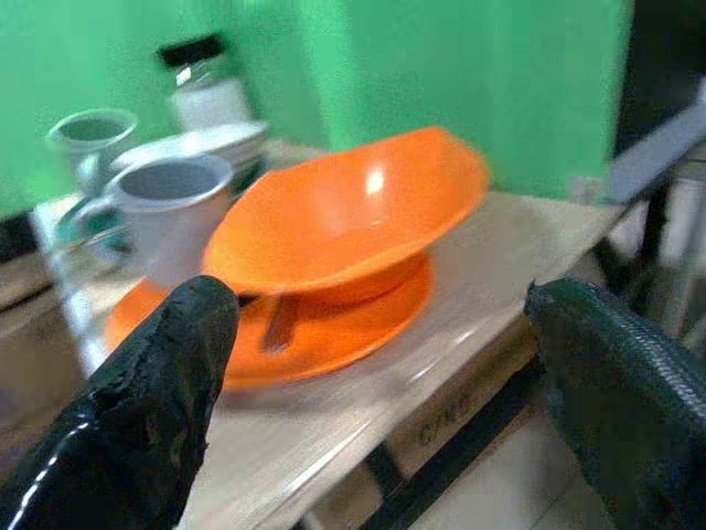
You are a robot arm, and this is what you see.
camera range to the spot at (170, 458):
7 cm
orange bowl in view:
Yes
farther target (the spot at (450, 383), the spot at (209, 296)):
The spot at (450, 383)
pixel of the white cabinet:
Can't see any white cabinet
